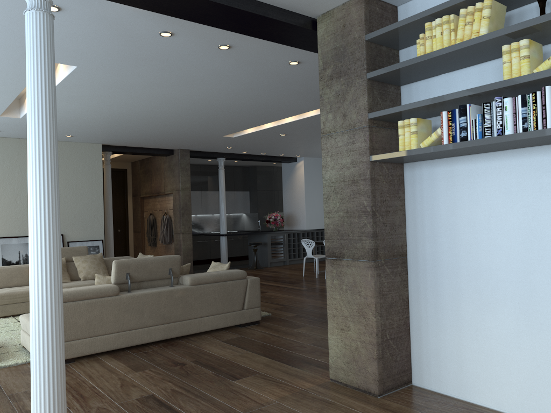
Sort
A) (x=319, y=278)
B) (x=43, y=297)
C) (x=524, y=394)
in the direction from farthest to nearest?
1. (x=319, y=278)
2. (x=524, y=394)
3. (x=43, y=297)

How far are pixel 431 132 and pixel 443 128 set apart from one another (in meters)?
0.29

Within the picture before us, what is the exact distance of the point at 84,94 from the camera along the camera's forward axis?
6.13 metres

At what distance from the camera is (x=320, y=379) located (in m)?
3.93

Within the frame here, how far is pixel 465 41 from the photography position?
9.60 feet

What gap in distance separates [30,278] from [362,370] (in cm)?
239

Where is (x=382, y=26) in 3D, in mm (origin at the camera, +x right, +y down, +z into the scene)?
(828, -1388, 3681)

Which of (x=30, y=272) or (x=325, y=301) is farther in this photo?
(x=325, y=301)

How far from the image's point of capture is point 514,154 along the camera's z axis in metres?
3.10

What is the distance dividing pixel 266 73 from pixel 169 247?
23.9 feet

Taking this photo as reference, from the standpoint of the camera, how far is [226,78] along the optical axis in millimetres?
5626

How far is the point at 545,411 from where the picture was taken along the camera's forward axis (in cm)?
297

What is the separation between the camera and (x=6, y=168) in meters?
8.90

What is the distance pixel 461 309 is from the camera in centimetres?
341

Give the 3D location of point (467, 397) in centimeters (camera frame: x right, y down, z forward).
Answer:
(136, 135, 338)

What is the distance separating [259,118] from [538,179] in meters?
5.51

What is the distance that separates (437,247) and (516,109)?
1191mm

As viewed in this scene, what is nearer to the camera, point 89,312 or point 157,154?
point 89,312

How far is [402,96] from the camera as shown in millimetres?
3781

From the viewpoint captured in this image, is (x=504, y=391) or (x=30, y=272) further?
(x=504, y=391)

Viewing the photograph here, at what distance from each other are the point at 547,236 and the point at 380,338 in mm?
1336

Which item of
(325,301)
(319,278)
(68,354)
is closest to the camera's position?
(68,354)

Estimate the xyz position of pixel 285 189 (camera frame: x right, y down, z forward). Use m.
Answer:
(0.31, -0.50, 14.14)
